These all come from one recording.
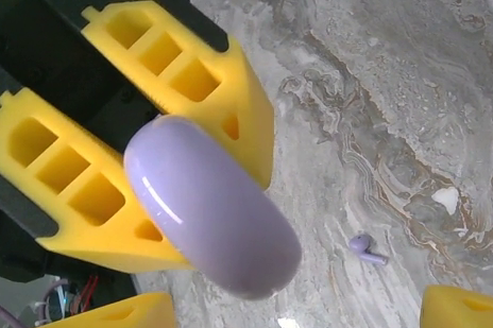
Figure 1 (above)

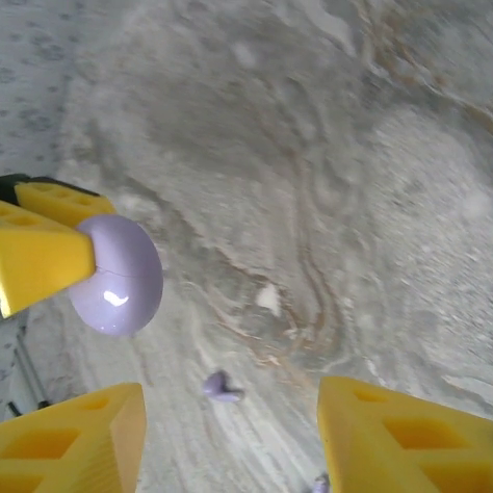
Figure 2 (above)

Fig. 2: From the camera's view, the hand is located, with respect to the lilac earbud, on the right.
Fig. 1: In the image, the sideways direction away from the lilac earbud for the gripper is left.
